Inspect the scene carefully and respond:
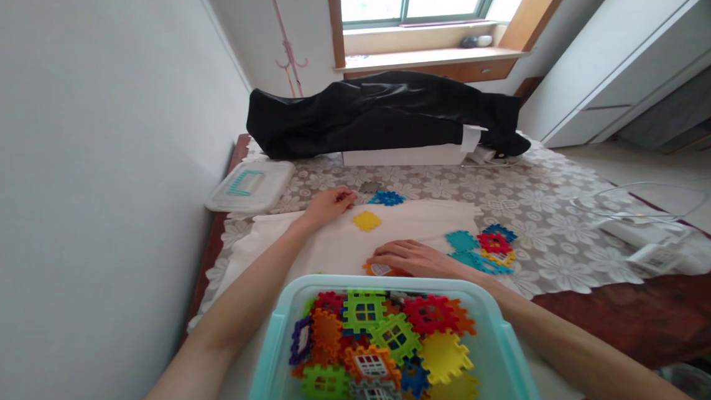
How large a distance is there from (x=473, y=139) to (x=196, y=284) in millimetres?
704

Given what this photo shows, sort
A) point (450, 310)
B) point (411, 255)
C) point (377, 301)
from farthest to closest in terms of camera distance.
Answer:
point (411, 255), point (377, 301), point (450, 310)

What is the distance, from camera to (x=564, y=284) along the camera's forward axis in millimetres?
342

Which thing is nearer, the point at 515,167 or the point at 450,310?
the point at 450,310

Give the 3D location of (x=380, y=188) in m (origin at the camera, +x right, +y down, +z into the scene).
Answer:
(0.065, -0.038, 0.511)

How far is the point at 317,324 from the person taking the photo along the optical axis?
0.824 feet

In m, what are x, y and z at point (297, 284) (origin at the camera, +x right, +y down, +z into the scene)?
(-0.067, 0.130, 0.223)

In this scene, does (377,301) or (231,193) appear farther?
(231,193)

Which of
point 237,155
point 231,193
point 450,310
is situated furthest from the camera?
point 237,155

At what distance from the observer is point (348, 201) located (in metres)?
0.43

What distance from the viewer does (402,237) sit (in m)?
0.41

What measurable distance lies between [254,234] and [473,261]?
44.0 centimetres

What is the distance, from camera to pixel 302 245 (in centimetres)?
36.7

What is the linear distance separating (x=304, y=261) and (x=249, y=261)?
108 millimetres

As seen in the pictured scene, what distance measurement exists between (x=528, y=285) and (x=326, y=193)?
1.396 ft

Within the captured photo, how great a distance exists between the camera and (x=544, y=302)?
324 millimetres

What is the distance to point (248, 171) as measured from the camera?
22.35 inches

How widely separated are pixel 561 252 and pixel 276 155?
2.434 ft

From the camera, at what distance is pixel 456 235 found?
1.344ft

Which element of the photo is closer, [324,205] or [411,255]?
[411,255]

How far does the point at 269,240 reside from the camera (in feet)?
1.34

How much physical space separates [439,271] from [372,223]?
0.579 ft

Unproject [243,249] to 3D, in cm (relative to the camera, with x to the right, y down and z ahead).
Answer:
(-22.4, 13.1, 38.8)
